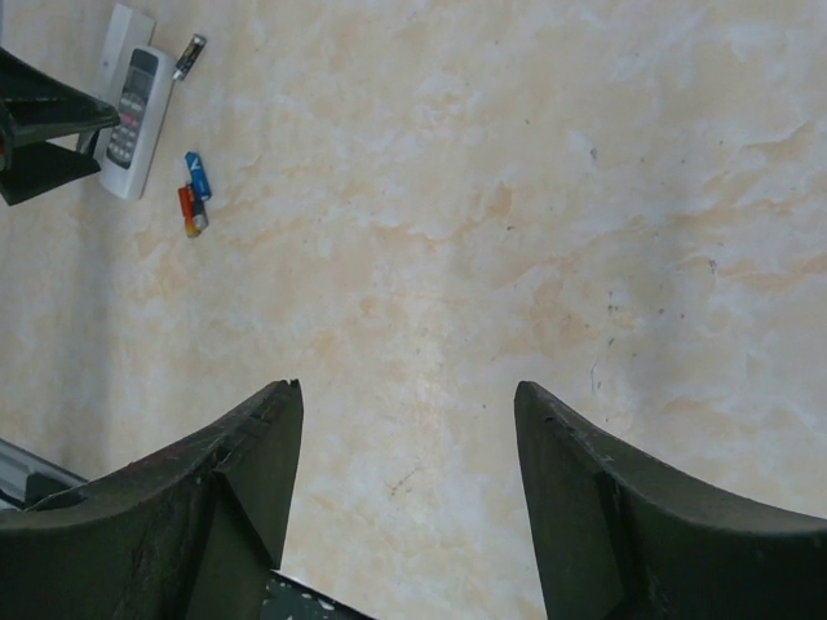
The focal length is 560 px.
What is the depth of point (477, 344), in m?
0.33
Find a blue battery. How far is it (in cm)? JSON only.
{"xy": [199, 181], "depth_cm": 46.0}
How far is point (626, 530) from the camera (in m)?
0.07
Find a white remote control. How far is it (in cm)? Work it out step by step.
Position in the image: (146, 89)
Endpoints: (117, 193), (157, 49)
Size in pixels = √((157 - 117)² + (193 - 49)²) = 149 px
Physical size ≈ 13.2 cm
Depth = focal length × physical size / size in pixels = 560 × 13.2 / 149 = 49.6 cm
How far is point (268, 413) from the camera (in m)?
0.12
